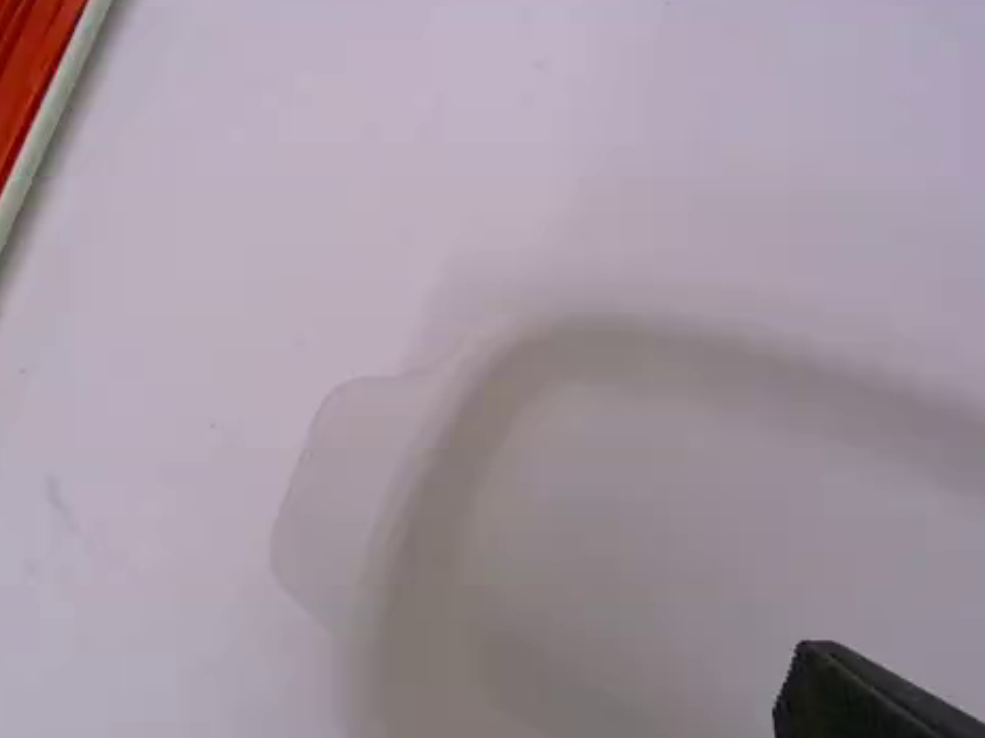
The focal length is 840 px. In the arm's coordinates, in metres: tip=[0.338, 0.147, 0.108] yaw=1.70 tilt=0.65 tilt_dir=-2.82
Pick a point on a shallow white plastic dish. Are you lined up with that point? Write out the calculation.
Shallow white plastic dish: at (566, 541)
Spot straight below the gripper: (463, 607)
Gap right in the picture ≈ 0.030 m
Gap up in the picture ≈ 0.018 m
Picture right, in the arm's axes = (cos(yaw), sin(yaw)) = (cos(1.70), sin(1.70)) = (-0.129, 0.992)
Picture up, in the arm's axes = (-sin(yaw), cos(yaw)) = (-0.992, -0.129)
Move = gap right × picture right + gap up × picture up = 0.030 × (-0.129, 0.992) + 0.018 × (-0.992, -0.129) = (-0.022, 0.027) m
New position = tip + move = (0.338, 0.147) + (-0.022, 0.027) = (0.316, 0.174) m
Distance to move = √((-0.022)² + 0.027²) = 0.035 m
Lined up (within 0.02 m)? 0.035 ≥ 0.02, so no
